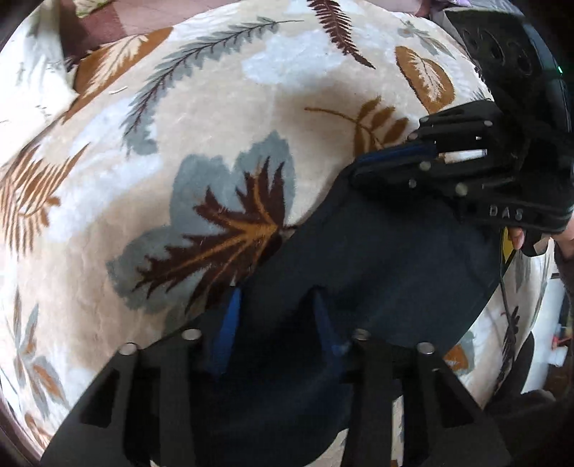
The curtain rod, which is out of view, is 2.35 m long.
**Tell me how far into the scene the dark navy pants @ (377, 259) sits, measured from the camera.**
Approximately 12.7cm

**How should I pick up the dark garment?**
Pinch a fold and lift gently.

**What's the depth to the leaf-patterned blanket @ (215, 125)?**
Approximately 14.1cm

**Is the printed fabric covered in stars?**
No, it's printed with leaves.

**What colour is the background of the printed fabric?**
Its background is cream.

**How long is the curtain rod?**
The curtain rod is 2.35 m long.

